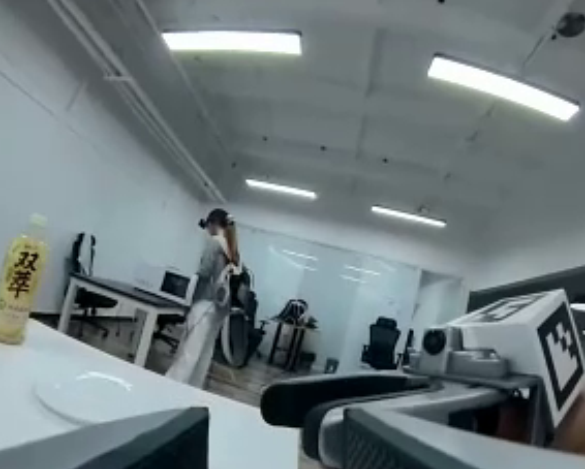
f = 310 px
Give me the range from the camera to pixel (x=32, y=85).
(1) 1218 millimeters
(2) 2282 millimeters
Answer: (2) 2282 millimeters
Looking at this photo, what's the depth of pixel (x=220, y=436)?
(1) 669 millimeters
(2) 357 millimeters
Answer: (2) 357 millimeters
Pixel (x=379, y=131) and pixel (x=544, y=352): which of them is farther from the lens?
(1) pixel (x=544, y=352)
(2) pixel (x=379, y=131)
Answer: (2) pixel (x=379, y=131)
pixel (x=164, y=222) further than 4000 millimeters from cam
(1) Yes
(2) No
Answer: (1) Yes
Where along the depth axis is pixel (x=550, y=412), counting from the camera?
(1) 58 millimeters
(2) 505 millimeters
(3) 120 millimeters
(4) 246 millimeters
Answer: (3) 120 millimeters
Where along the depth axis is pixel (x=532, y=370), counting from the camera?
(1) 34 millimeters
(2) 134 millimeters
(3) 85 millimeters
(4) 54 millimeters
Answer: (2) 134 millimeters
